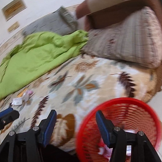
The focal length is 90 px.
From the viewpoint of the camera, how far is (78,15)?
2.712 ft

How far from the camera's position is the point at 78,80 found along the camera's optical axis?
41.1 cm

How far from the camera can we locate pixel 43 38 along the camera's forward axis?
2.456 feet

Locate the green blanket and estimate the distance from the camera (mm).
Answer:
(38, 54), 747 mm

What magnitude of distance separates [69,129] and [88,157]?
0.379 feet

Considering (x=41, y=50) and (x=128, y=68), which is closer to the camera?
(x=128, y=68)

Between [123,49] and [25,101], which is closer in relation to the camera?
[123,49]

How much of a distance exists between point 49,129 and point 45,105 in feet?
0.984

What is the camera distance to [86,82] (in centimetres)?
37.3

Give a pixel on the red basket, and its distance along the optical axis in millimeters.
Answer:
(134, 108), 204 millimeters

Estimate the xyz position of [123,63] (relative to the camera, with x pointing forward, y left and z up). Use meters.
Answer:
(0.373, -0.201, 0.087)

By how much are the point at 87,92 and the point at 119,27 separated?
0.475 m

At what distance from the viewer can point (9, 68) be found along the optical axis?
0.683m

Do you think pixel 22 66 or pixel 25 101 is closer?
pixel 25 101

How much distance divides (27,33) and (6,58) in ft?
1.269

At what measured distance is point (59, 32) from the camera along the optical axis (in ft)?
2.812

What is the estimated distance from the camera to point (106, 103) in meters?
0.235

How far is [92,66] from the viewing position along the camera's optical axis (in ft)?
1.538

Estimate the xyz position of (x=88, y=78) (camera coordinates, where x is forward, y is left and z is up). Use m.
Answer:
(0.388, -0.036, 0.011)
